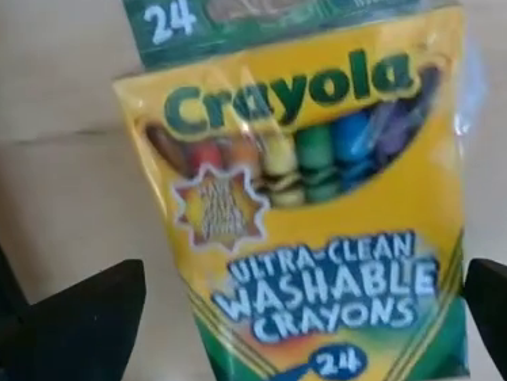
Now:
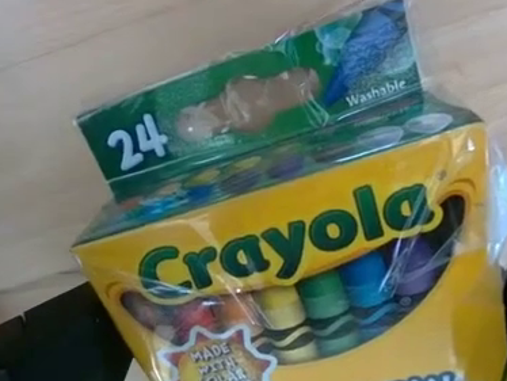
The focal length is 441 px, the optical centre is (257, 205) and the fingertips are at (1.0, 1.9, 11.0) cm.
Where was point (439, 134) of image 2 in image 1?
[426, 12]
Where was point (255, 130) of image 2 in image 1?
[273, 19]
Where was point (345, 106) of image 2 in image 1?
[352, 6]
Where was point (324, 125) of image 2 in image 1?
[332, 19]
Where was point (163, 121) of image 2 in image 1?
[195, 2]
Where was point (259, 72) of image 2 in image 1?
out of view
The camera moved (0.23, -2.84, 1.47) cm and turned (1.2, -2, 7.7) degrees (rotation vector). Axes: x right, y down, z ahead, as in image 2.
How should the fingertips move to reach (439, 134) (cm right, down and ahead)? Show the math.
Same point in image 1: (426, 12)
Lens distortion: small
Corrected for the turn = (426, 12) rotated by (-1.2, 2, -7.7) degrees = (415, -1)
Shift in y = -1 - 134 = -135 px
Pixels from centre = -1 - 205 = -206 px
Depth = (focal length * move down - pixels from centre * move ahead) / shift = (441 * (-2.84) - (-206) * 1.47) / (-135) = (-1252.44 - (-302.82)) / (-135) = -949.62 / (-135) = 7.0 cm
Right of the camera = (x - centre x) * depth / focal length = (439 - 257) * 7.0 / 441 = 2.9 cm
Down from the camera = (y - centre y) * depth / focal length = (134 - 205) * 7.0 / 441 = -1.1 cm
From the fingertips = (right, down, depth) - fingertips = (2.9, -1.1, 7.0) - (1.0, 1.9, 11.0) = (1.9, -3.0, -4.0) cm
Would the fingertips close on that exact spot? no
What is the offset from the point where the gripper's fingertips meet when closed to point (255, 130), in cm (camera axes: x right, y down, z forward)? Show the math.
Same point in image 1: (273, 19)
Lens distortion: small
Corrected for the turn = (273, 19) rotated by (-1.2, 2, -7.7) degrees = (264, 28)
Shift in y = 28 - 130 = -102 px
Pixels from centre = 28 - 205 = -177 px
Depth = (focal length * move down - pixels from centre * move ahead) / shift = (441 * (-2.84) - (-177) * 1.47) / (-102) = (-1252.44 - (-260.19)) / (-102) = -992.25 / (-102) = 9.7 cm
Right of the camera = (x - centre x) * depth / focal length = (255 - 257) * 9.7 / 441 = 0.0 cm
Down from the camera = (y - centre y) * depth / focal length = (130 - 205) * 9.7 / 441 = -1.6 cm
From the fingertips = (right, down, depth) - fingertips = (0.0, -1.6, 9.7) - (1.0, 1.9, 11.0) = (-1.0, -3.5, -1.3) cm
Would the fingertips close on that exact spot? no
